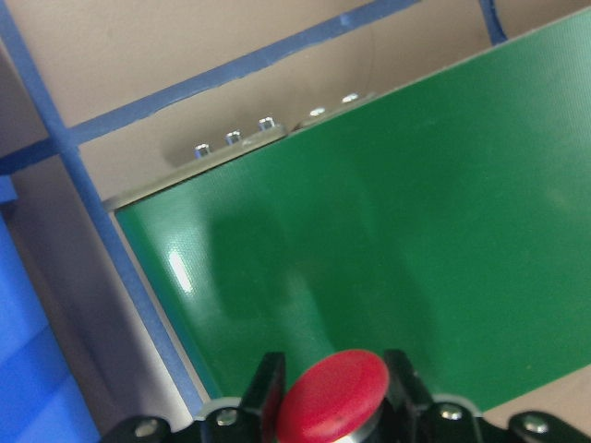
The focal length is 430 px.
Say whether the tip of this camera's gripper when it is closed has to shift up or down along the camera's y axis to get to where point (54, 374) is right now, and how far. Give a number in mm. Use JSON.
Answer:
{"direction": "down", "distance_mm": 23}

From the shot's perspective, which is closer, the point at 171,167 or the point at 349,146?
the point at 349,146

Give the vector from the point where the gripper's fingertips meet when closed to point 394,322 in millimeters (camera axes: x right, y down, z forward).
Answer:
(29, -15, 24)

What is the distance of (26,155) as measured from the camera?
0.757 feet

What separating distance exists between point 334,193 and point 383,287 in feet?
0.149

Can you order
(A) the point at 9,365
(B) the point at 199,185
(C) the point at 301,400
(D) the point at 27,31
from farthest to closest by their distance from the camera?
(D) the point at 27,31 → (A) the point at 9,365 → (B) the point at 199,185 → (C) the point at 301,400

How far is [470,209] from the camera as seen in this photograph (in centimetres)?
17.9

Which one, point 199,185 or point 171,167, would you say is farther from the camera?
point 171,167

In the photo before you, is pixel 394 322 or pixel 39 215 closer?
pixel 394 322

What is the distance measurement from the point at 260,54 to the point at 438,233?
13.4 cm

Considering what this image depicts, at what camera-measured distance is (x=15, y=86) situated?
0.224 meters

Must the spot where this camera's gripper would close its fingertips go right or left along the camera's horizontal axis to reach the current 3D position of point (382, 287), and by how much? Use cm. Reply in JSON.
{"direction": "right", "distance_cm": 2.4}

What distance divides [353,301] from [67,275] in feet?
0.546

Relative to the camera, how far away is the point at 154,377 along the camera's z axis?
0.845 feet

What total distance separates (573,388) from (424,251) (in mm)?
188

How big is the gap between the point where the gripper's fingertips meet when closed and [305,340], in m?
0.026

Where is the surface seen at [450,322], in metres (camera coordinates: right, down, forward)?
(0.066, 0.043, 0.186)

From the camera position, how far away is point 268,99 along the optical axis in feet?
0.771

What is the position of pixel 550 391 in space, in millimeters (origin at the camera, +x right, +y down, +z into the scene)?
(165, 110, 279)

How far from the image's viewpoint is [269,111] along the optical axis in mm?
236

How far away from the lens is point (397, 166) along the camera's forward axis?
6.86 inches

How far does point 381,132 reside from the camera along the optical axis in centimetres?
17.2

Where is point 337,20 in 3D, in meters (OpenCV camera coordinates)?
(0.021, -0.109, 0.231)

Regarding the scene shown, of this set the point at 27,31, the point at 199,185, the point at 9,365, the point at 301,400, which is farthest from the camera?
the point at 27,31

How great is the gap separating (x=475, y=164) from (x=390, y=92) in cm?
4.6

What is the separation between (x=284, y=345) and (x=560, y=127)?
0.147 m

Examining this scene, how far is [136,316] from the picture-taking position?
25.1 centimetres
